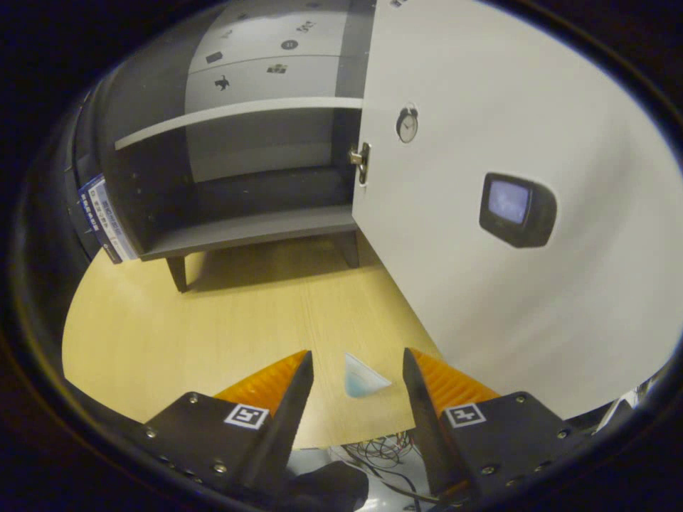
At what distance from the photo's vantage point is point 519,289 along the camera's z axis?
9.7 centimetres

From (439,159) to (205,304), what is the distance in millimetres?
398

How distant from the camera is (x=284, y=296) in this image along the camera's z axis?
362 millimetres

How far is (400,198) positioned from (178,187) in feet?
1.440

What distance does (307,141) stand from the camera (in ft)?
1.637

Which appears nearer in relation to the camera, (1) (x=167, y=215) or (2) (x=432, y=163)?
(2) (x=432, y=163)

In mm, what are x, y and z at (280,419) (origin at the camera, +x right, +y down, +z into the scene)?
(-26, 73, 68)

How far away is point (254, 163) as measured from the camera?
49.8 cm

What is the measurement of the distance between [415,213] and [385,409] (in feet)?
0.876

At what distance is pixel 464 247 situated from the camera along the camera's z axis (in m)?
0.134

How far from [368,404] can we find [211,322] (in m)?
0.271

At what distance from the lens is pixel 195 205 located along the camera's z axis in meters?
0.377

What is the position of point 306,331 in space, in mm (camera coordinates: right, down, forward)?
(-52, 123, 318)

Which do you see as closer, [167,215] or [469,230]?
[469,230]

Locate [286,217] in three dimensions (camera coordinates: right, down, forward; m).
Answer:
(-0.083, -0.067, 0.339)

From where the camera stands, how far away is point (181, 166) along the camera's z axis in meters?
0.383

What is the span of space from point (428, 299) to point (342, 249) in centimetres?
24.1

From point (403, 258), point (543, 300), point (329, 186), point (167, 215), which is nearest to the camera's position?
point (543, 300)

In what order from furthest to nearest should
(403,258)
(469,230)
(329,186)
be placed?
(329,186), (403,258), (469,230)

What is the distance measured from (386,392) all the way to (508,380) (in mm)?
190

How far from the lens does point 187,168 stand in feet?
1.382

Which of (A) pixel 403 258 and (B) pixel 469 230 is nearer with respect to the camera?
(B) pixel 469 230

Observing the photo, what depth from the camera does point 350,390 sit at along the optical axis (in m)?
0.245
